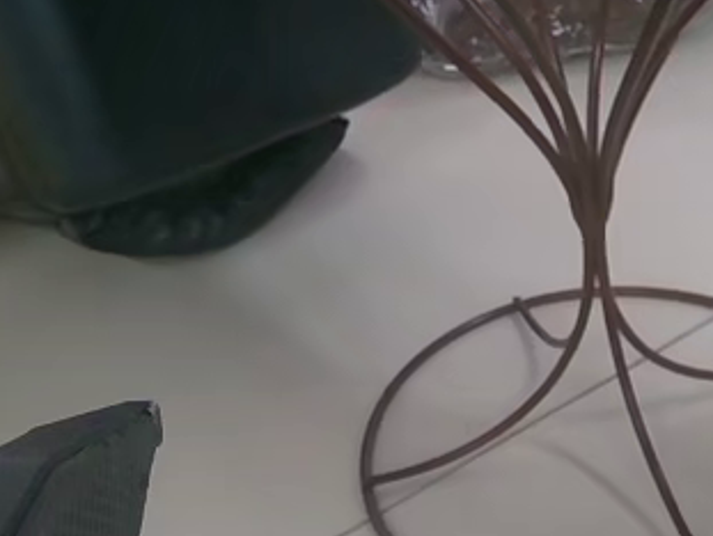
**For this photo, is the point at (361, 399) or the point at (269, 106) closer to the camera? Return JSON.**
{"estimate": "point at (361, 399)"}

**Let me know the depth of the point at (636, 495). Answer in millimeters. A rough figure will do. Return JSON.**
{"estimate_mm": 248}

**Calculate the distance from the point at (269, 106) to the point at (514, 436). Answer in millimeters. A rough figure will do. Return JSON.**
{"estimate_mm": 165}

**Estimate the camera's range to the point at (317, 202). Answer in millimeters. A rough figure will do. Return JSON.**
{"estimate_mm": 448}

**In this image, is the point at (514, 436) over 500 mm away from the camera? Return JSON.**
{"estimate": false}

